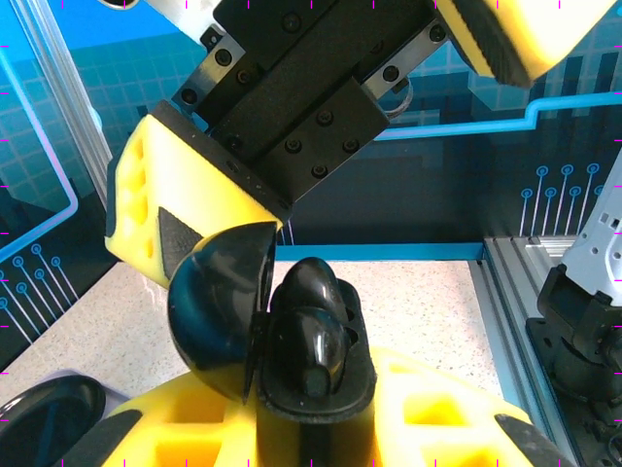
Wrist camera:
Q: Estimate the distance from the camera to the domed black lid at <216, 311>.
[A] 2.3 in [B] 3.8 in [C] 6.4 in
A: [A]
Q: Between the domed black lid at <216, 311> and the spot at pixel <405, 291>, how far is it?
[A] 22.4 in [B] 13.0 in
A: [A]
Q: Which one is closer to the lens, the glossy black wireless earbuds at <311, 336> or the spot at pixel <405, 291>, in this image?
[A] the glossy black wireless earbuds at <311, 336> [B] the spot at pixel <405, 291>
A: [A]
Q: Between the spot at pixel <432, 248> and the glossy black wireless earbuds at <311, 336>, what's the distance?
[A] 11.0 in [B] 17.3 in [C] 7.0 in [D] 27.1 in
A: [D]
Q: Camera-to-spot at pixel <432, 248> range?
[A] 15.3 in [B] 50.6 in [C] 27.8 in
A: [C]
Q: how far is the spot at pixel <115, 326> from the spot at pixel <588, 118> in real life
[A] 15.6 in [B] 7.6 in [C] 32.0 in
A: [C]
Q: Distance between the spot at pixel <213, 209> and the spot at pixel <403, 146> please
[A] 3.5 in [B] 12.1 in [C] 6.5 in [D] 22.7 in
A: [D]
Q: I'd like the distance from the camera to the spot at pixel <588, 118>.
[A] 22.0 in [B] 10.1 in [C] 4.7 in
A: [A]
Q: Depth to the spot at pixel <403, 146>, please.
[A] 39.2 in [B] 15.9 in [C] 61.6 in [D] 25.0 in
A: [D]
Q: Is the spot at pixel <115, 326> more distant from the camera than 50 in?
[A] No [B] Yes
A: [A]
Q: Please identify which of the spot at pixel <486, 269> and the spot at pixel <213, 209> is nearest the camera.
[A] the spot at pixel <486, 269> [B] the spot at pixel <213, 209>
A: [B]
